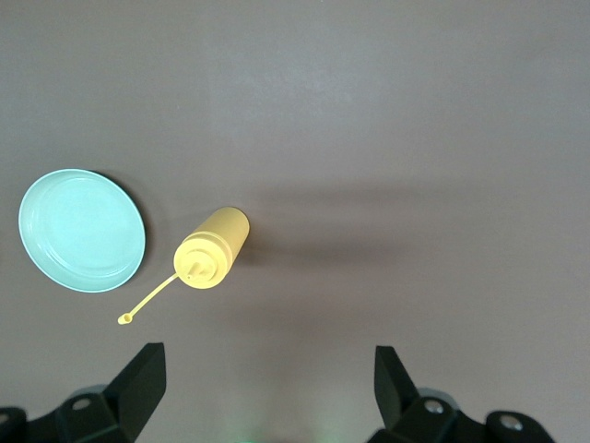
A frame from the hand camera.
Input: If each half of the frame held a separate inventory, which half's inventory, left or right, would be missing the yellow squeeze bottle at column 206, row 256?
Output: Right.
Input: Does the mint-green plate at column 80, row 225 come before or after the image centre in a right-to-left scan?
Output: After.
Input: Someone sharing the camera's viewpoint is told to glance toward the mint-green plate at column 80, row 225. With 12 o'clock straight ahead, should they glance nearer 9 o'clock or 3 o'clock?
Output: 9 o'clock.
